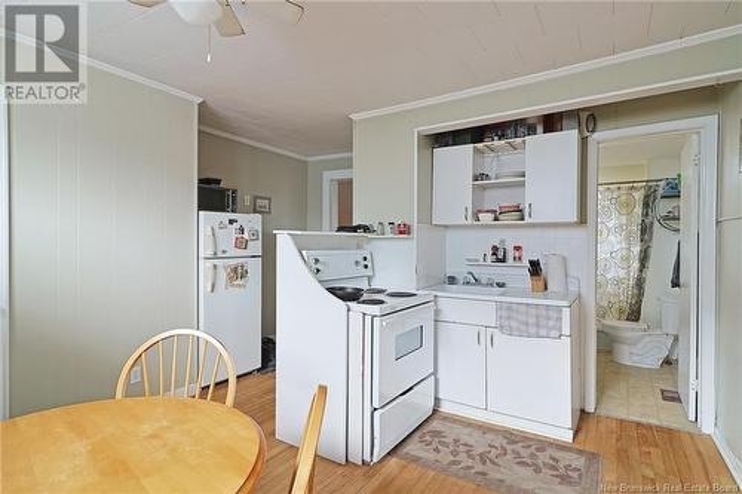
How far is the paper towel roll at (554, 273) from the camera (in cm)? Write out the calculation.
Endpoints: (555, 253), (556, 292)
Actual span ~ 30.1 cm
Span in pixels = sqrt((556 - 555)**2 + (292 - 253)**2) = 39 px
Focal length ~ 390 px
Depth = focal length * actual span / span in pixels = 390 * 30.1 / 39 = 301.0 cm
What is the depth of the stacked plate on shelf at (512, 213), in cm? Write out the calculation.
Endpoints: (497, 213), (523, 213)
Actual span ~ 20.6 cm
Span in pixels = 523 - 497 = 26 px
Depth = focal length * actual span / span in pixels = 390 * 20.6 / 26 = 309.0 cm
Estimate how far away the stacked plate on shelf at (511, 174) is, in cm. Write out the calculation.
Endpoints: (495, 174), (525, 173)
Actual span ~ 24.7 cm
Span in pixels = sqrt((525 - 495)**2 + (174 - 173)**2) = 30 px
Depth = focal length * actual span / span in pixels = 390 * 24.7 / 30 = 321.1 cm
